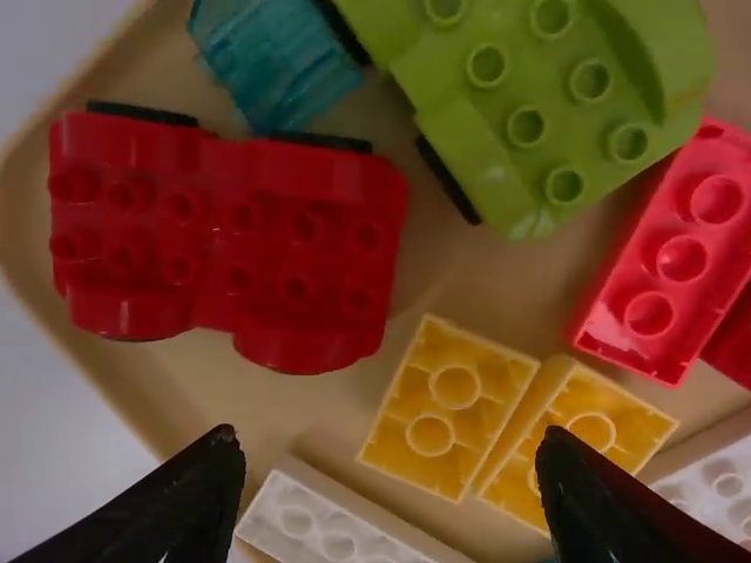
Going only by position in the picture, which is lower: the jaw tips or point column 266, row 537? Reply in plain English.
In the picture, point column 266, row 537 appears lower than the jaw tips.
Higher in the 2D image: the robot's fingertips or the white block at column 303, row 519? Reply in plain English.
In the 2D image, the robot's fingertips appear higher than the white block at column 303, row 519.
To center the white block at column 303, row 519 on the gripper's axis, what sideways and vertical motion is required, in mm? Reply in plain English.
The sideways and vertical offset from the gripper's axis to the white block at column 303, row 519 is 28mm to the left and 64mm down.
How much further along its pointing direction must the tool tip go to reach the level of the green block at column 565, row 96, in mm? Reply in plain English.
The approach depth from the fingertips to the green block at column 565, row 96 is about 43mm.
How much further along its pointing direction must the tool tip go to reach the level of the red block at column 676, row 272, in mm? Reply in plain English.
The approach depth from the fingertips to the red block at column 676, row 272 is about 42mm.
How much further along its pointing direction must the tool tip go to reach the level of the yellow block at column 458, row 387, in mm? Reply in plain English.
The approach depth from the fingertips to the yellow block at column 458, row 387 is about 30mm.
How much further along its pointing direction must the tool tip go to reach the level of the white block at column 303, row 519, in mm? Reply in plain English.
The approach depth from the fingertips to the white block at column 303, row 519 is about 32mm.
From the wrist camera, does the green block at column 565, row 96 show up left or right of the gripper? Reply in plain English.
To grasp the green block at column 565, row 96, the jaws have to slide right.
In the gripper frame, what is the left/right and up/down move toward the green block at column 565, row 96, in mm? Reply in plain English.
In the end effector's frame, pointing the fingers straight at the green block at column 565, row 96 calls for a shift of 41mm to the right and 66mm up.
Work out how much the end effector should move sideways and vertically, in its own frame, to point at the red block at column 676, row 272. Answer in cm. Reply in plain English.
The alignment correction needed for the red block at column 676, row 272 in gripper coordinates is 7.8cm to the right and 2.2cm up.
